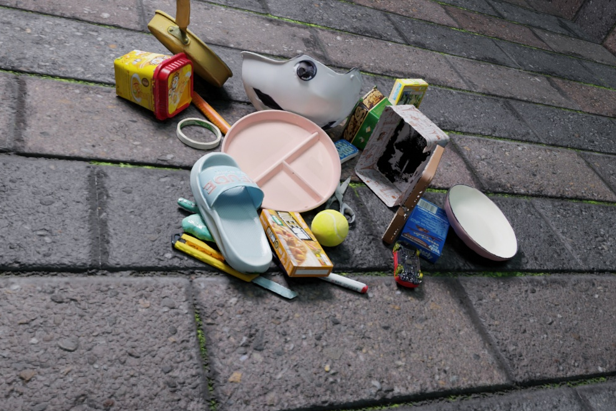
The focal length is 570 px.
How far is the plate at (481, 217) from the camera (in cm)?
118.8
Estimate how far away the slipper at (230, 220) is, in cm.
92.8
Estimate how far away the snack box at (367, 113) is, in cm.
130.4
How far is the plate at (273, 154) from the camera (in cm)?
108.4
